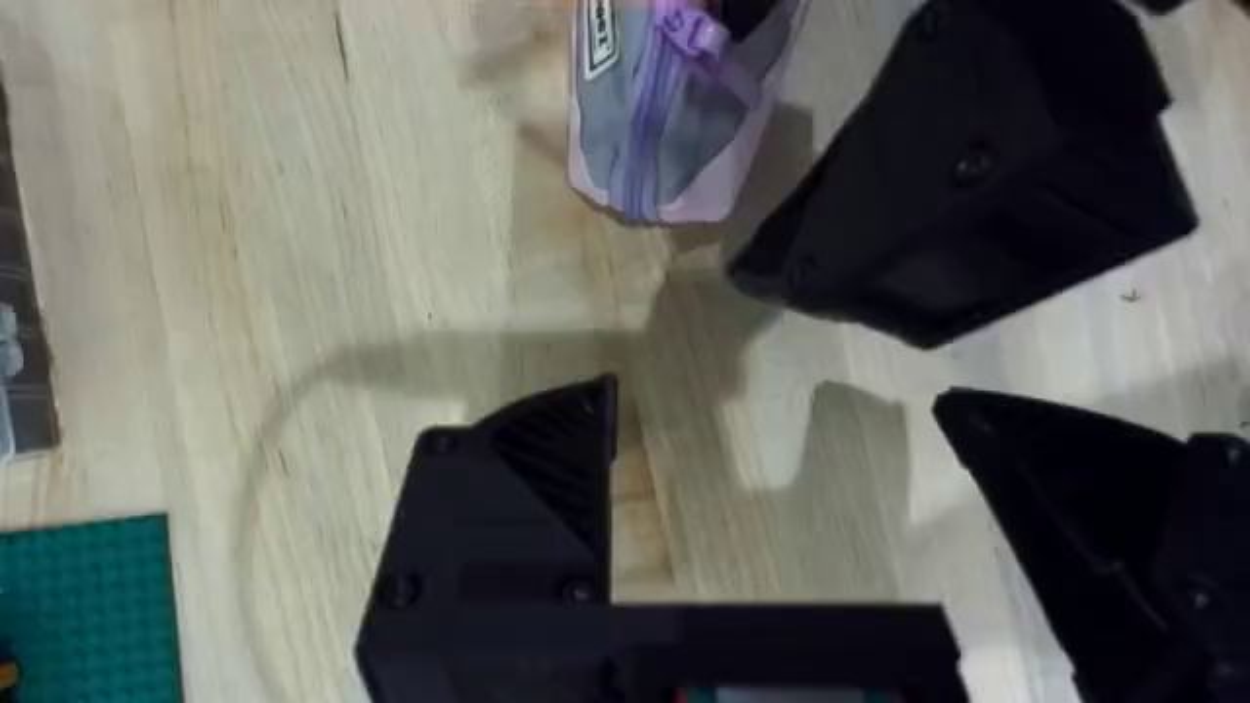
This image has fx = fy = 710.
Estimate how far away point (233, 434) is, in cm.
29.0
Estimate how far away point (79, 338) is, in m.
0.29
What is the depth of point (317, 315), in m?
0.29
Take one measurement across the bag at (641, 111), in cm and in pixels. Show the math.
True size ≈ 7.7 cm
Endpoints: (571, 111), (770, 111)
Apparent size = 770 - 571 = 199 px
